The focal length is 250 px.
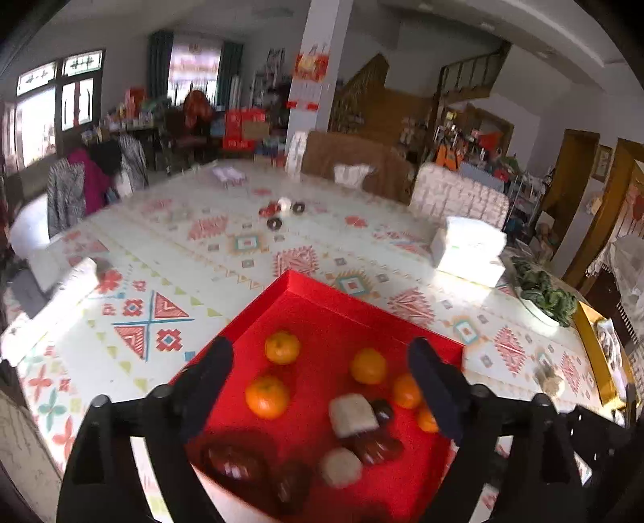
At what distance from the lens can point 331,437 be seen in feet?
0.588

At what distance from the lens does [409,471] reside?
15.5cm

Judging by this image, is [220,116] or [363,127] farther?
[363,127]

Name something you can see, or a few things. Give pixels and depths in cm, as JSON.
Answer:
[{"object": "long tabletop", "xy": [250, 241], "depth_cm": 39.9}]

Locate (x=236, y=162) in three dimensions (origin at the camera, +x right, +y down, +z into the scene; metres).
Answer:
(-0.299, -0.386, 0.784)

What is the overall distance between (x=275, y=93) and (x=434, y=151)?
1.899m

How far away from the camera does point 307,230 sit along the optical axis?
0.458 m

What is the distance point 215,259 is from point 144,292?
120 millimetres

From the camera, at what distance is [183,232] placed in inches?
15.40

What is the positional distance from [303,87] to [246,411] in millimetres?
2746

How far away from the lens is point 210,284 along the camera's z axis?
307mm

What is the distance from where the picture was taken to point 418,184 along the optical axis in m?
0.833

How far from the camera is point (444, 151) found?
210.9 cm

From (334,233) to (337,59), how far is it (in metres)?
2.648

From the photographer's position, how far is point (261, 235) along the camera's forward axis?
0.423 meters

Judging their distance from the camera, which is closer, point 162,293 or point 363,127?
point 162,293

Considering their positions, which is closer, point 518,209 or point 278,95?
point 278,95

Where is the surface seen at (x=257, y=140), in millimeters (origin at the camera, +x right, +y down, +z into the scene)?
(-699, -1430, 2381)
